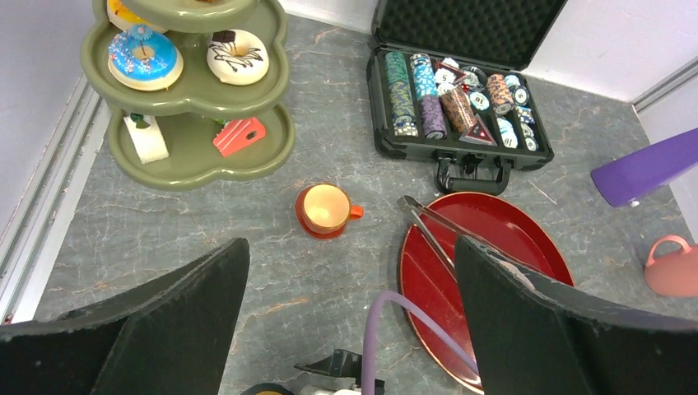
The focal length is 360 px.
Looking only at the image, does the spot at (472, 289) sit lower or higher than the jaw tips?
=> lower
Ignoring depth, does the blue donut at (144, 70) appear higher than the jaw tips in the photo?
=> yes
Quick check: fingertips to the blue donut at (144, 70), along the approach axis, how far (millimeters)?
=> 249 millimeters
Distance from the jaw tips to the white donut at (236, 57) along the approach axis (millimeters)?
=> 294 millimeters
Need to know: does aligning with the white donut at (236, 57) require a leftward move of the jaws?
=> yes
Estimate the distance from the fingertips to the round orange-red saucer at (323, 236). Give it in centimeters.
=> 35.7 centimeters
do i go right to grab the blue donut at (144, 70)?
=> no
